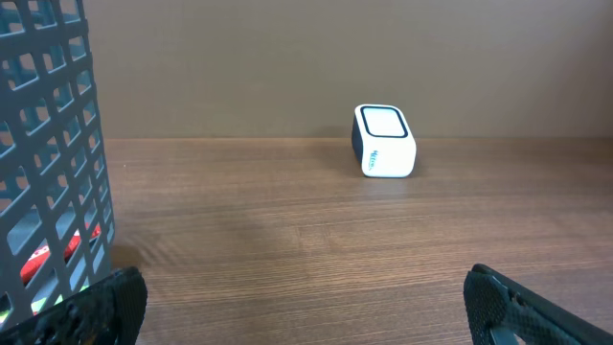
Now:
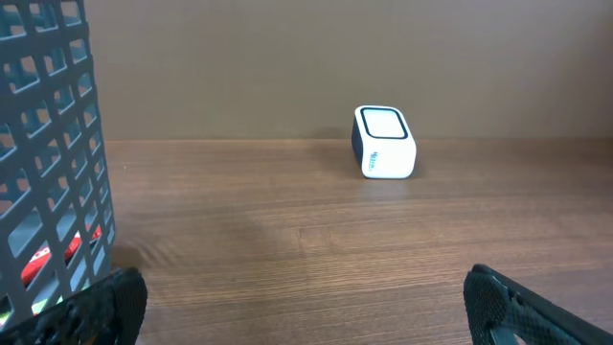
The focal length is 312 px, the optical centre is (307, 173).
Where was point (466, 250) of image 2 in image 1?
[466, 249]
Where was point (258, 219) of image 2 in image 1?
[257, 218]
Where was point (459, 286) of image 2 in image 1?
[459, 284]
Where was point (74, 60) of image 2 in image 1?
[73, 58]
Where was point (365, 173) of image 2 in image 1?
[365, 172]
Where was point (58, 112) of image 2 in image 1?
[58, 110]
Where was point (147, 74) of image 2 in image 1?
[146, 72]
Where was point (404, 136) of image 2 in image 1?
[404, 135]
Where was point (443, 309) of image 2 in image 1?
[443, 307]
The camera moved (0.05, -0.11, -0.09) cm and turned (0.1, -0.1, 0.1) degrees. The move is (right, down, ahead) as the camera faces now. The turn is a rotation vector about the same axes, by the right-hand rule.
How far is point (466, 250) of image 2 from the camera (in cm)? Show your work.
Match in image 1: (466, 249)
Lens distortion: small
Without the rotation = (466, 249) rotated by (-0.1, 0.1, -0.1) degrees = (467, 249)
Parallax in x = 467 − 466 = 1 px, too small to triangulate
Depth by eye ≈ 37.9 cm
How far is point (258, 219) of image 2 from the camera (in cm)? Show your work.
Match in image 1: (257, 218)
Lens distortion: small
Without the rotation = (257, 218) rotated by (-0.1, 0.1, -0.1) degrees = (258, 219)
Parallax in x = 258 − 258 = 0 px, too small to triangulate
Depth by eye ≈ 40.4 cm
